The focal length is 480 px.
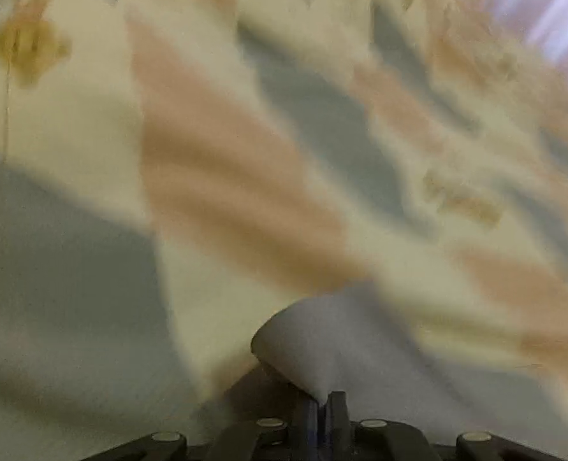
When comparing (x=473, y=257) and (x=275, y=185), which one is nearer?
(x=275, y=185)

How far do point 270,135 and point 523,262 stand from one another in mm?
246

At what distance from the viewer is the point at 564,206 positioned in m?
0.509

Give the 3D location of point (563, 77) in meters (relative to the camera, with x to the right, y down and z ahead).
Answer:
(0.671, -0.399, 0.979)

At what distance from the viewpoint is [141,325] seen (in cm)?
17.3

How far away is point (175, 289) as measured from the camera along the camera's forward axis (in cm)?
18.8

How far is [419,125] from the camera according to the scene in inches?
18.07

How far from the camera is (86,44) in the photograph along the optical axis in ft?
0.649

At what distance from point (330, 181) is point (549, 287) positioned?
0.734 ft

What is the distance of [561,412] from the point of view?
0.277 meters

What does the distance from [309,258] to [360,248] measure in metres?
0.042

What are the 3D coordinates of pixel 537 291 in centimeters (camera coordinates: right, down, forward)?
(20.9, 4.7, 35.0)

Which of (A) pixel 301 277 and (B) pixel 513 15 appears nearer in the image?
(A) pixel 301 277

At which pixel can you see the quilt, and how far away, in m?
(47, 167), 0.167 m

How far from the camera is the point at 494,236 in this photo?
37.8cm

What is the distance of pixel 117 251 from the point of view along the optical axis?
0.579ft

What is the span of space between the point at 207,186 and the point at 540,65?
99.5 cm
